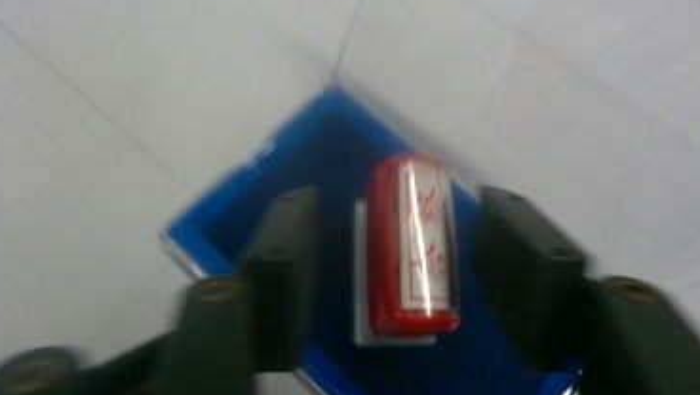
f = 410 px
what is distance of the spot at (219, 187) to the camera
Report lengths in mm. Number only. 144
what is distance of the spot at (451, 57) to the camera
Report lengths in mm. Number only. 191
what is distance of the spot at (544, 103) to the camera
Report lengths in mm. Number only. 186
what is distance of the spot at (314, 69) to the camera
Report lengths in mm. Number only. 184
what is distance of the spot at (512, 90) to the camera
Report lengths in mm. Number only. 188
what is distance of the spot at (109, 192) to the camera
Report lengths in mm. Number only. 159
